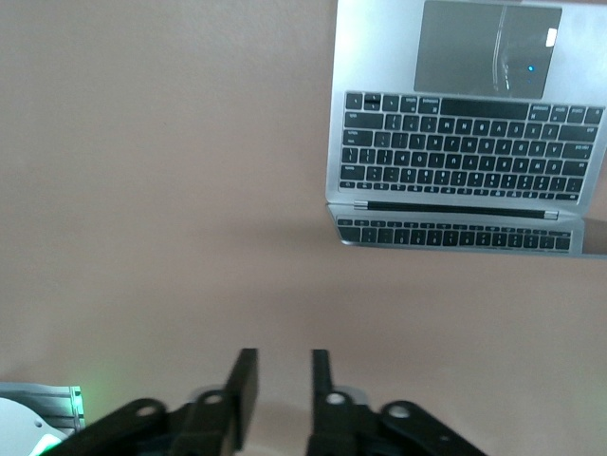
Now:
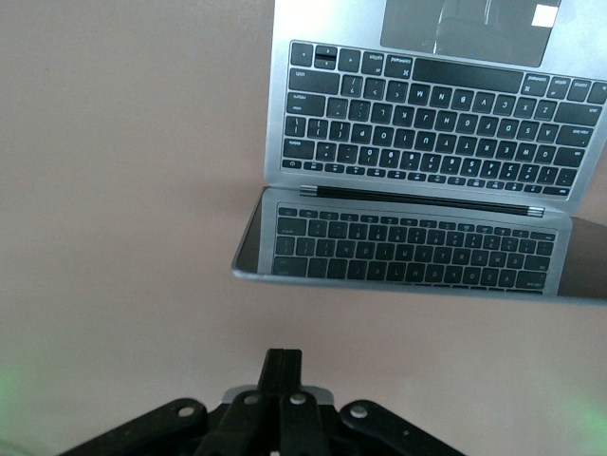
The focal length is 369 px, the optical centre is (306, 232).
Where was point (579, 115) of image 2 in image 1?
[579, 134]
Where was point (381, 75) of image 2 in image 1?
[416, 113]
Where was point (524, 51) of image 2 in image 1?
[528, 88]
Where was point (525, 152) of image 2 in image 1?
[537, 166]
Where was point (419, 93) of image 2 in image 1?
[446, 124]
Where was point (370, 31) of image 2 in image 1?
[405, 81]
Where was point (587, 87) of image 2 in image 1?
[583, 112]
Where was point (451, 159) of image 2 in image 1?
[476, 174]
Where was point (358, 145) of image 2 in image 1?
[400, 167]
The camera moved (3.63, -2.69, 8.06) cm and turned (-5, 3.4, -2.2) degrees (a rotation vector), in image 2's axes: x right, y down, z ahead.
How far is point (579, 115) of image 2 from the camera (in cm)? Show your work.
Same point in image 1: (579, 134)
Lens distortion: small
Without the rotation = (579, 134) rotated by (5, -3.4, 2.2) degrees = (557, 114)
Shift in x = 557 − 579 = -22 px
Pixels from centre = 557 − 306 = 251 px
Depth = (focal length × move right − pixels from centre × move ahead) / shift = (369 × 3.63 − 251 × 8.06) / (-22) = (1339.47 − 2023.06) / (-22) = -683.59 / (-22) = 31.1 cm
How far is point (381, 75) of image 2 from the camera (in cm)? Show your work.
Same point in image 1: (416, 113)
Lens distortion: small
Without the rotation = (416, 113) rotated by (5, -3.4, 2.2) degrees = (401, 83)
Shift in x = 401 − 381 = 20 px
Pixels from centre = 401 − 306 = 95 px
Depth = (focal length × move right − pixels from centre × move ahead) / shift = (369 × 3.63 − 95 × 8.06) / 20 = (1339.47 − 765.7) / 20 = 573.77 / 20 = 28.7 cm
